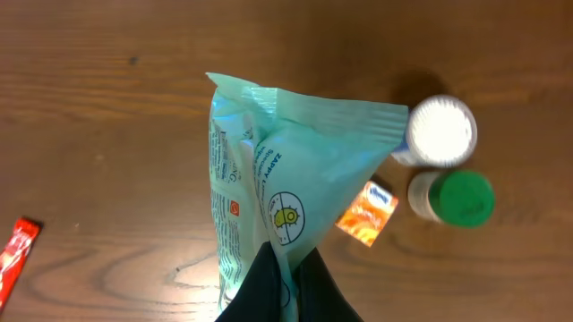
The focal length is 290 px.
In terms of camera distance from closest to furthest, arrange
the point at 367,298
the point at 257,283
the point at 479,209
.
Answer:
the point at 257,283, the point at 479,209, the point at 367,298

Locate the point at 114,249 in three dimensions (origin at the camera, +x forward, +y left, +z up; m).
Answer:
(0.393, 0.231, -0.123)

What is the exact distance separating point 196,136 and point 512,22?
50.0 centimetres

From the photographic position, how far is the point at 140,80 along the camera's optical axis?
0.409m

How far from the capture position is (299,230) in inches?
3.02

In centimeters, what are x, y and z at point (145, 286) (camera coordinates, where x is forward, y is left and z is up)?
(39.2, 18.8, -17.3)

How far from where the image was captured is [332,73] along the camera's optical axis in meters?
0.419

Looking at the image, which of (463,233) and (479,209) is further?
(463,233)

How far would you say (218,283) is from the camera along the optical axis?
15.55 inches

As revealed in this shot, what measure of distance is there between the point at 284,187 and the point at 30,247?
1.550ft

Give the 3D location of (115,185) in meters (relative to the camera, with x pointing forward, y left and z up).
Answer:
(0.398, 0.232, -0.036)

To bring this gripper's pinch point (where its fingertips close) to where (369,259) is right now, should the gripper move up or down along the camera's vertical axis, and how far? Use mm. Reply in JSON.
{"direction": "down", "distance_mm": 105}

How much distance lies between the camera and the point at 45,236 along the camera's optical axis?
39.1 cm

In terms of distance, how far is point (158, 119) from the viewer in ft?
1.333

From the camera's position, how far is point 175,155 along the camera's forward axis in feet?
1.326

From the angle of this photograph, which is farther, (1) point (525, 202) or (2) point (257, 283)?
(1) point (525, 202)

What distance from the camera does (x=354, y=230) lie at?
383mm

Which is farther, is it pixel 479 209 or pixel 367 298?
pixel 367 298

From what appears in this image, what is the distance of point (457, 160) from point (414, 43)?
0.196 m

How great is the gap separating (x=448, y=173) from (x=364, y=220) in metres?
0.115

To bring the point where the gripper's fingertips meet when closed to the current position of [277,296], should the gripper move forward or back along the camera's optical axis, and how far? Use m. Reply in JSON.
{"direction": "back", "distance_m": 0.031}

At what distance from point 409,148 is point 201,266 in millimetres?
312

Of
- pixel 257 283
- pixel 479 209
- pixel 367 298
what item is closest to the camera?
pixel 257 283

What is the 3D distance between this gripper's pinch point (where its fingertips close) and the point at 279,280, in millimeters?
27

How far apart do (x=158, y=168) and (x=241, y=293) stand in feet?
1.237

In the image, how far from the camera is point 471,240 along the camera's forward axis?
41.2 centimetres

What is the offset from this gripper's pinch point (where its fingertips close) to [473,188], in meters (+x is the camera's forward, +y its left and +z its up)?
(0.237, -0.218, 0.002)
